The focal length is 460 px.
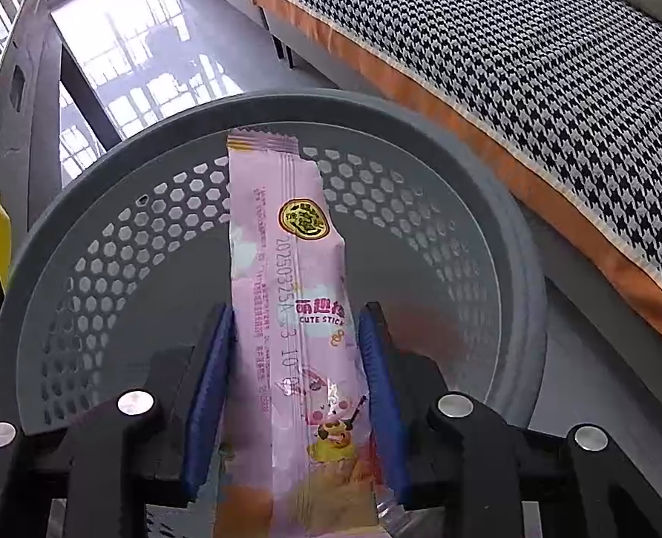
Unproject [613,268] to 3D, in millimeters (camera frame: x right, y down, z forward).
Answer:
(363, 10, 507)

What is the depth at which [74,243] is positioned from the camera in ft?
0.783

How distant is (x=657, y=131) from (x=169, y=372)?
679 mm

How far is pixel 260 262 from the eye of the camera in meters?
0.116

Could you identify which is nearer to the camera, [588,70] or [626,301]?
[626,301]

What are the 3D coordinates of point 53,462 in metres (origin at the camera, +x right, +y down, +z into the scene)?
(-0.046, 0.035, 0.063)

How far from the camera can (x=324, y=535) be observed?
0.290 feet

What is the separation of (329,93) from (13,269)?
19.5 cm

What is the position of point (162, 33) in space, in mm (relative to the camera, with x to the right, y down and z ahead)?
(-806, -1120, 1877)

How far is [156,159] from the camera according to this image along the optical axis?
0.836 feet

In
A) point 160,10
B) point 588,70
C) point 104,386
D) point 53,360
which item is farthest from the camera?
point 160,10

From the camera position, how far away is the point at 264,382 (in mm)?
100

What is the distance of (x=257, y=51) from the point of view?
5.227 ft

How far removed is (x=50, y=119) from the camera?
50.5 centimetres

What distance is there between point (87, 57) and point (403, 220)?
91.74 inches

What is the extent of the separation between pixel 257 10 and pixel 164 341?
1.347m

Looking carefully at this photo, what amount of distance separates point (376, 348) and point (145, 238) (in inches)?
8.96

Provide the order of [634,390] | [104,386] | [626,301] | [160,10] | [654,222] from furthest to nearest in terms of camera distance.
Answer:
1. [160,10]
2. [634,390]
3. [626,301]
4. [654,222]
5. [104,386]

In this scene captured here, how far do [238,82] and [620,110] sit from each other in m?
1.295

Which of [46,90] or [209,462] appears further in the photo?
[46,90]

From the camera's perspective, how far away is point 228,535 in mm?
84

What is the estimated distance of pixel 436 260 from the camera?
0.246m
